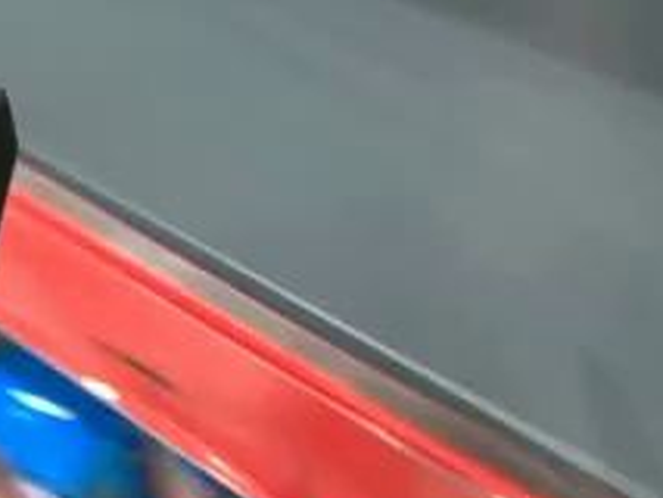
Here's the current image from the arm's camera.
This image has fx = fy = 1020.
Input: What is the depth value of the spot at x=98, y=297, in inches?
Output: Roughly 11.3 inches.
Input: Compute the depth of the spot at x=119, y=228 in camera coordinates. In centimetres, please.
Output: Depth: 27.3 centimetres.
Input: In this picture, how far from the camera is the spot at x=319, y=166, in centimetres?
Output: I'd estimate 29.0 centimetres.
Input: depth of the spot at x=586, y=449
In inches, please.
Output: Estimated at 9.4 inches.
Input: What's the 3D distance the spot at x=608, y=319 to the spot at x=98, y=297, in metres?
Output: Roughly 0.138 metres in a straight line.
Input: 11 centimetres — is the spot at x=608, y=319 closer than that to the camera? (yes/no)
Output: no
